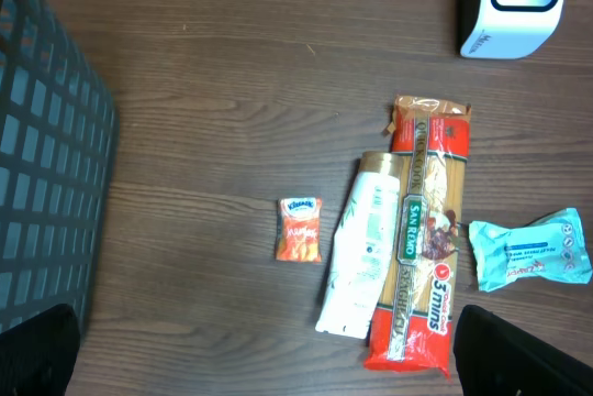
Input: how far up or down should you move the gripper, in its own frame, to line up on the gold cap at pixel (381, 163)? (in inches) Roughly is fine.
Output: 3 in down
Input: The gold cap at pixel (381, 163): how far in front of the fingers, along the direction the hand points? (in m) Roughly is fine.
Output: 0.31 m
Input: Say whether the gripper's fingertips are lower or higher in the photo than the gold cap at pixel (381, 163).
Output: Lower
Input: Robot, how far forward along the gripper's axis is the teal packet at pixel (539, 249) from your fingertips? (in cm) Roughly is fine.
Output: 26 cm
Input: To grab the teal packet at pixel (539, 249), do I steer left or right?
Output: Right
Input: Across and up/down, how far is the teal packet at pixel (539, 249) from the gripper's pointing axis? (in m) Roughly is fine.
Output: 0.32 m right; 0.15 m down
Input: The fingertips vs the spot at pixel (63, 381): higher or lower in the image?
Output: Higher
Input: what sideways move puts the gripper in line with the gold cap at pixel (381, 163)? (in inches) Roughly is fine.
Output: 5 in right
